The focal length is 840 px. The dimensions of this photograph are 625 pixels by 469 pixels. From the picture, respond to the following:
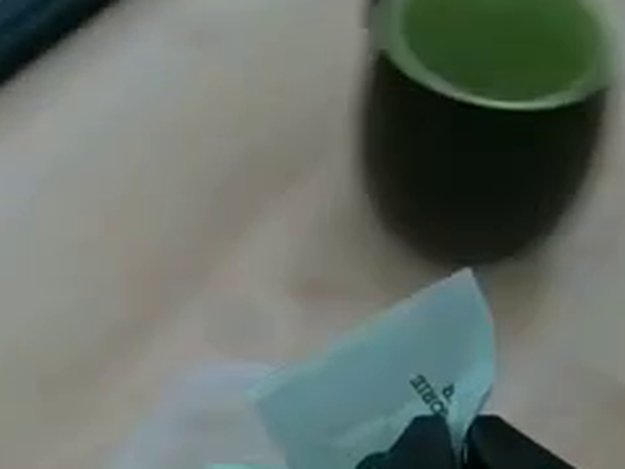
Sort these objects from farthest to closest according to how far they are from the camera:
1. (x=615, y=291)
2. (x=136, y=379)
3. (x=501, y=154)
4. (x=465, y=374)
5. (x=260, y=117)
(x=260, y=117), (x=615, y=291), (x=136, y=379), (x=501, y=154), (x=465, y=374)

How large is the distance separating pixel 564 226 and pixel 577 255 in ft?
0.056

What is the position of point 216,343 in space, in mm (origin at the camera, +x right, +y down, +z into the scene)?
(-39, 46, 350)

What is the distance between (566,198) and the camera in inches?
13.16

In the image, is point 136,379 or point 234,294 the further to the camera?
point 234,294

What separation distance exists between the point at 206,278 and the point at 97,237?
5.5 cm

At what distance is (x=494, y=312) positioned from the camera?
1.177 ft

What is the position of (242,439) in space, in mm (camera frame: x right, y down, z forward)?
(-27, 79, 322)

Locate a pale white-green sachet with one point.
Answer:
[395, 371]

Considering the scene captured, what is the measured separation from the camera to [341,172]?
1.347 feet

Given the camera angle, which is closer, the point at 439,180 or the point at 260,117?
the point at 439,180

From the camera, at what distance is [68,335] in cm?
35.3

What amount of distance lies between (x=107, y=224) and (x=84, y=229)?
0.034ft

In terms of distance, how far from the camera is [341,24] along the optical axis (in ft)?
1.584

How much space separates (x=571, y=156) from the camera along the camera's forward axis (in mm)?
313

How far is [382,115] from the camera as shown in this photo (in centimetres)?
32.5

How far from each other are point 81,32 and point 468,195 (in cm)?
26.0

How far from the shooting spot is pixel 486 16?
0.325m
